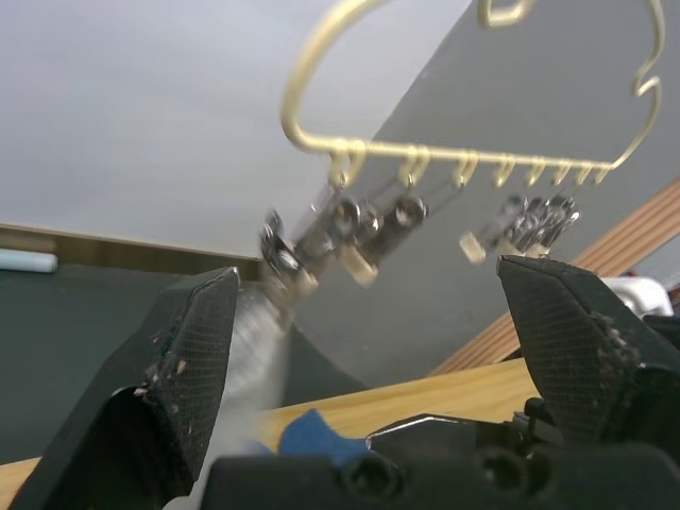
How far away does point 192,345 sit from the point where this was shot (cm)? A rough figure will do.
About 7cm.
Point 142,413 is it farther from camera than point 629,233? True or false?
False
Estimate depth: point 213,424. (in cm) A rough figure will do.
It's about 8cm away.
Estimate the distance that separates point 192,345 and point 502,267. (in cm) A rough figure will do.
Somewhere around 8cm.
